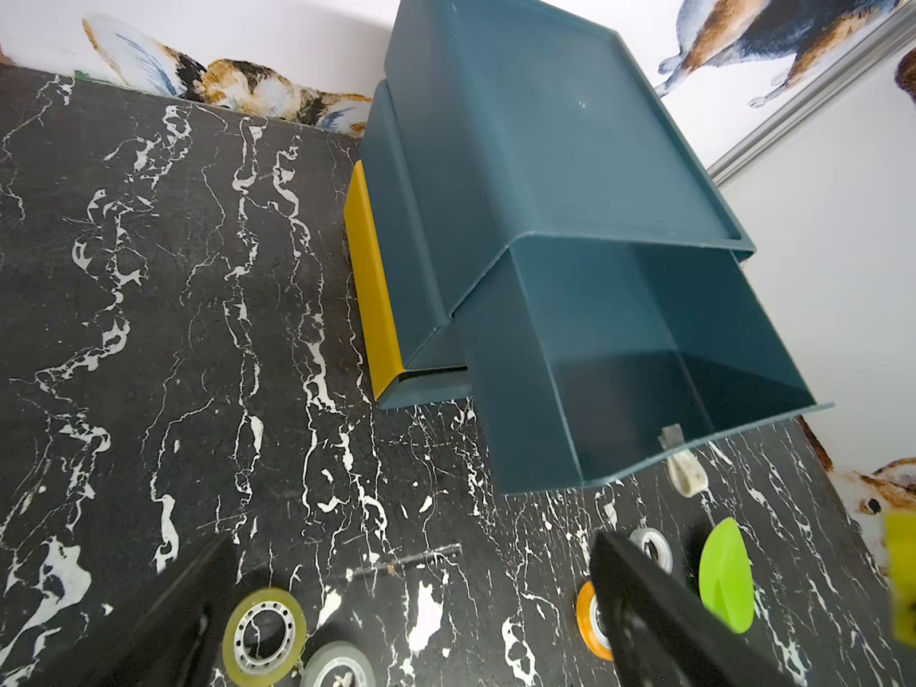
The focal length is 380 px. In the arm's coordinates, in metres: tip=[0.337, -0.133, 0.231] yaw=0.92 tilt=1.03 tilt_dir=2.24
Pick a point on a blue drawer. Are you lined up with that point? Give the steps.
Blue drawer: at (622, 356)
Spot straight below the gripper: (299, 561)
Error right in the picture ≈ 0.175 m
Error up in the picture ≈ 0.110 m
Picture right, in the arm's axes = (cos(yaw), sin(yaw)) = (cos(0.92), sin(0.92)) = (0.606, 0.796)
Picture up, in the arm's axes = (-sin(yaw), cos(yaw)) = (-0.796, 0.606)
Move = error right * picture right + error up * picture up = 0.175 * (0.606, 0.796) + 0.110 * (-0.796, 0.606) = (0.018, 0.206) m
Target = tip + move = (0.337, -0.133) + (0.018, 0.206) = (0.355, 0.073) m
Length of the move = sqrt(0.018^2 + 0.206^2) = 0.207 m
Lined up (within 0.02 m)? 0.207 >= 0.02, so no
